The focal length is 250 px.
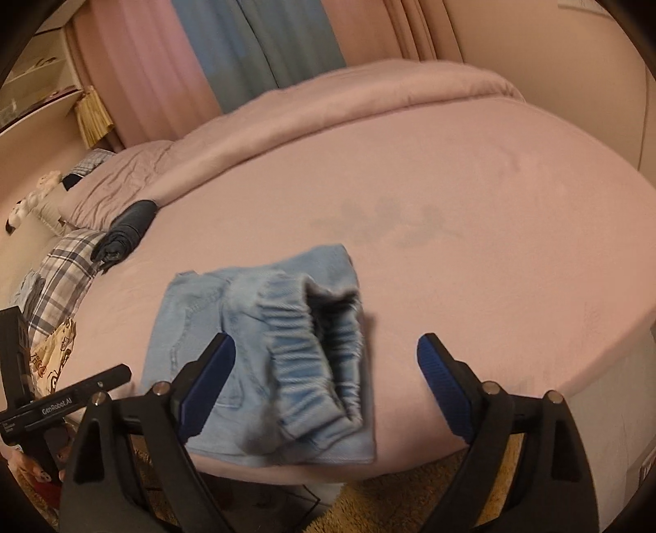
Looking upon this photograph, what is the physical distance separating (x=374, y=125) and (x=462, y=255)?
445 millimetres

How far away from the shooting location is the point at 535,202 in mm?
207

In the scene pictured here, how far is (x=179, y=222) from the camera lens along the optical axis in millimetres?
524

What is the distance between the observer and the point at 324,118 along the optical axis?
0.57 meters

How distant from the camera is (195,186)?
67.1cm

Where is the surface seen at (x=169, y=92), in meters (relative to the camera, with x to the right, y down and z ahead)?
(-0.983, -1.088, 1.021)

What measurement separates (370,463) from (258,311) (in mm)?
118

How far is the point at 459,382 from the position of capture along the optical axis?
71 mm

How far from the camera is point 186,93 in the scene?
1.05 m

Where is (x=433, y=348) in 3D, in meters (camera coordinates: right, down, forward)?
(0.042, 0.032, 0.093)

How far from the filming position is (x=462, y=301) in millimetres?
174

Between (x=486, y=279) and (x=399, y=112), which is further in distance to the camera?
(x=399, y=112)

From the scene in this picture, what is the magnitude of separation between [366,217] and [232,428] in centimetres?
25.0

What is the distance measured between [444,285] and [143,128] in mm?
1900

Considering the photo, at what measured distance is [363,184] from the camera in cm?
34.1

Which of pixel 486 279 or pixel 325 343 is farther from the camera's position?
pixel 486 279

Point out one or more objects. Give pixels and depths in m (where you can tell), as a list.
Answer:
- pants [267, 353]: 0.136 m
- tan rug [390, 496]

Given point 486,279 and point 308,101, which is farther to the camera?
point 308,101
